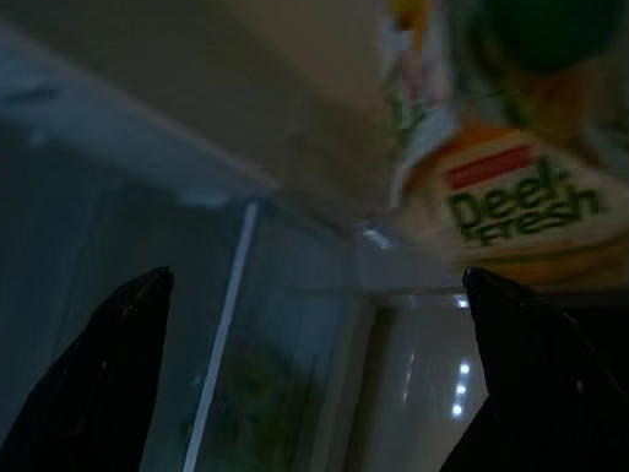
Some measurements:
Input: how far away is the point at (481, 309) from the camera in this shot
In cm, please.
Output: Around 11 centimetres.
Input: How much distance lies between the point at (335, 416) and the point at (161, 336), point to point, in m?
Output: Around 0.53 metres.
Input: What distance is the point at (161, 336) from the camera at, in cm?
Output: Around 10 centimetres.
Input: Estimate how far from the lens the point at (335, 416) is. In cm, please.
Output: Around 59 centimetres.
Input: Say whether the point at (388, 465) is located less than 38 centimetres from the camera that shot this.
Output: No.
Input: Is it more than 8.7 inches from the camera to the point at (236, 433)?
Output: Yes.
